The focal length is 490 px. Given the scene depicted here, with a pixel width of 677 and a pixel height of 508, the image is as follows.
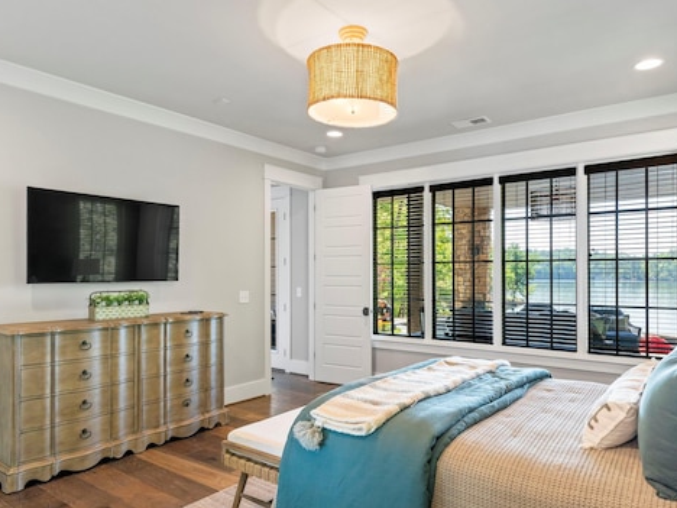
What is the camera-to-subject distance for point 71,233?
11.6ft

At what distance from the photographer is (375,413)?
1.99 m

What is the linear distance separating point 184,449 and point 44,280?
1.55 m

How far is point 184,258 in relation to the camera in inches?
175

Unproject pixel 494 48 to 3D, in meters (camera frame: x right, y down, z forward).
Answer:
(0.95, -1.25, 2.98)

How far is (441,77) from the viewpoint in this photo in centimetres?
342

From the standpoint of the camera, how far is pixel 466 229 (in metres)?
4.85

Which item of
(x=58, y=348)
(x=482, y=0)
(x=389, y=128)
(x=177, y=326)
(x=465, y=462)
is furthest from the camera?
(x=389, y=128)

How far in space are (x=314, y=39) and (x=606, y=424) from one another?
2.46m

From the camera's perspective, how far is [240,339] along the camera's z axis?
491cm

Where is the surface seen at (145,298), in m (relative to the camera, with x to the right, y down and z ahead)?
(-1.50, 0.35, 3.82)

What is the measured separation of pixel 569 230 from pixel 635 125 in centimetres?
98

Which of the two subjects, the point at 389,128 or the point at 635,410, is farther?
the point at 389,128

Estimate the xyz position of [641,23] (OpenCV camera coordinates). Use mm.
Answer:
(1664, -1261, 2661)

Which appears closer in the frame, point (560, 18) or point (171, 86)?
point (560, 18)

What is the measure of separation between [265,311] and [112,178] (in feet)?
6.59

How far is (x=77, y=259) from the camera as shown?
11.7 feet

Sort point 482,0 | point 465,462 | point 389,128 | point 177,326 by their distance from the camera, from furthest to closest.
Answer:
point 389,128
point 177,326
point 482,0
point 465,462

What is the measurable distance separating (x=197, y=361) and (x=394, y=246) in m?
2.43

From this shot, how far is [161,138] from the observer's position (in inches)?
168

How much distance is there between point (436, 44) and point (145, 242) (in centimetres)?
268

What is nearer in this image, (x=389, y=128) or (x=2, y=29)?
(x=2, y=29)

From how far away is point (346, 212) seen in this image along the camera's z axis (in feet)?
18.0
